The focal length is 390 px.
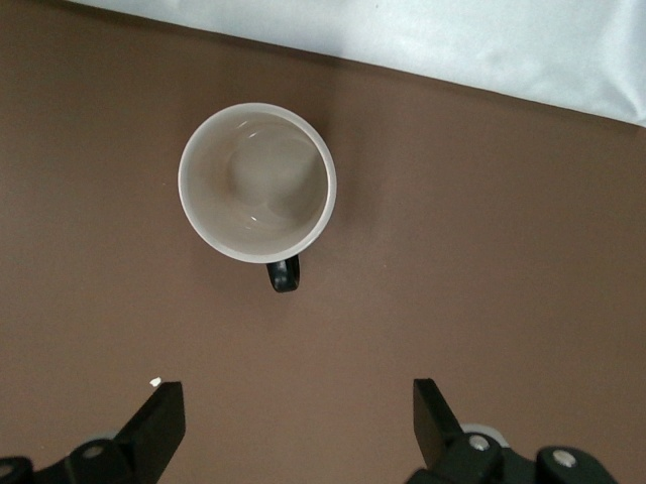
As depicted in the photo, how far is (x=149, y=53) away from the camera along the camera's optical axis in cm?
29.5

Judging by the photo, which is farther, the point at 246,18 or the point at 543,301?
the point at 543,301

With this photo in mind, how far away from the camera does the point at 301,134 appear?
30.7 centimetres

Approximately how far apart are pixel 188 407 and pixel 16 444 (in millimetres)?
170

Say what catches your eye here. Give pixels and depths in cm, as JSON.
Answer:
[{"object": "mug", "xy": [257, 184], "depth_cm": 31.8}]

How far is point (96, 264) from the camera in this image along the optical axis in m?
0.332

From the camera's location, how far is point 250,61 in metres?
0.297

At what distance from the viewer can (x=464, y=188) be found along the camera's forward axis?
319mm

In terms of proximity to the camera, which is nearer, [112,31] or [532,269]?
[112,31]

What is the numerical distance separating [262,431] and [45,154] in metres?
0.305

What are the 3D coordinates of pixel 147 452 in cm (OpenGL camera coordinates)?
(-5.4, -6.4, -11.8)

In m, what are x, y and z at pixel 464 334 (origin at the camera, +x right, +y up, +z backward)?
(0.124, -0.081, -0.348)

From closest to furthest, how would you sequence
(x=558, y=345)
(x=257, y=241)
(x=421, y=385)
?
(x=421, y=385) → (x=257, y=241) → (x=558, y=345)

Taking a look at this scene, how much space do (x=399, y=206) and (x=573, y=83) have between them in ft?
0.534

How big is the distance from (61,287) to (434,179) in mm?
331

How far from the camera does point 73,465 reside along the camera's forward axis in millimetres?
98

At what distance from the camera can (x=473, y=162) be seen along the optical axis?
1.032 feet

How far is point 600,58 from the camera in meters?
0.295
